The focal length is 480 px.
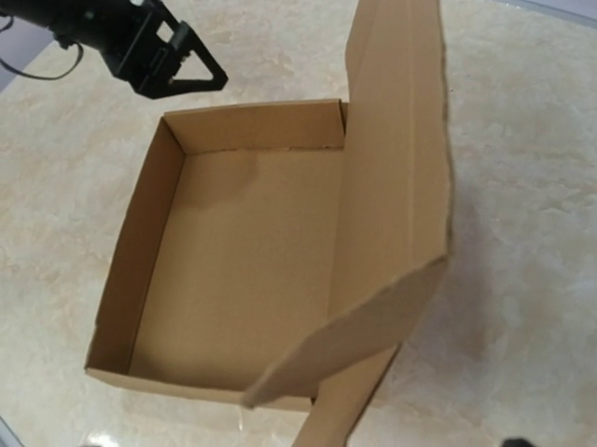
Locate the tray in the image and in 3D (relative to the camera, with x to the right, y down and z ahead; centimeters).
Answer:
(242, 271), at (-4.7, 4.3, 42.5)

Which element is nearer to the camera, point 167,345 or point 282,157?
point 167,345

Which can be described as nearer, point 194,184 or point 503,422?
point 503,422

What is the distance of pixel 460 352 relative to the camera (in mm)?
348

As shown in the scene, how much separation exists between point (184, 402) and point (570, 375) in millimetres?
306

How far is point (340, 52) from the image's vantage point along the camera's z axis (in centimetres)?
54.2

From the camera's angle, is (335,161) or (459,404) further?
(335,161)

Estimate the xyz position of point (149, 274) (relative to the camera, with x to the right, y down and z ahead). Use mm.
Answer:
(-137, 48, 440)

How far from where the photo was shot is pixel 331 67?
0.53 meters

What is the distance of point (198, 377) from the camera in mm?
384

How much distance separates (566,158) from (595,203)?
0.173ft

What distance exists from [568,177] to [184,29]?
0.36 meters

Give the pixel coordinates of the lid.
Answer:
[396,159]

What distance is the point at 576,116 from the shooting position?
0.43m

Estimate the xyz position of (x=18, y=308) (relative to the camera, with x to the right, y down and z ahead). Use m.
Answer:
(-0.297, 0.092, 0.466)

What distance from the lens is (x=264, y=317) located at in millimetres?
398

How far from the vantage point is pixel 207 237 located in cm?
45.2

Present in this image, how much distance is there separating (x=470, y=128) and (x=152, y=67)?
0.30 m

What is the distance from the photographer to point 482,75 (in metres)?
0.48
